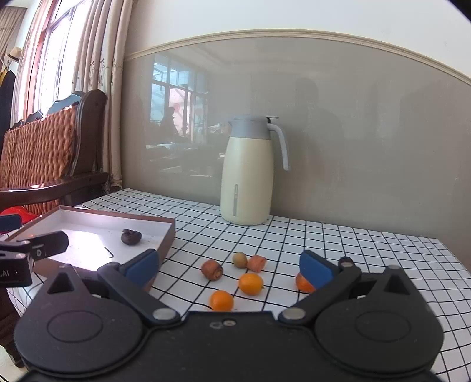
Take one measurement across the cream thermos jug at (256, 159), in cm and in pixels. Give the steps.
True size ~ 26.5 cm
Opposite edges: (250, 225), (260, 116)
Apparent size = sqrt((260 - 250)**2 + (225 - 116)**2) = 109 px
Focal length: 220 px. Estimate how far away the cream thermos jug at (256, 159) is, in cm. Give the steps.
Depth = focal length * true size / apparent size = 220 * 26.5 / 109 = 53.5 cm
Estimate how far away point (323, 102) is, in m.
0.524
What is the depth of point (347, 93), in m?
0.492
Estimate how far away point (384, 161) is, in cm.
50.0
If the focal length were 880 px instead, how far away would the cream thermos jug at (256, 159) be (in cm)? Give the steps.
Depth = focal length * true size / apparent size = 880 * 26.5 / 109 = 213.9 cm
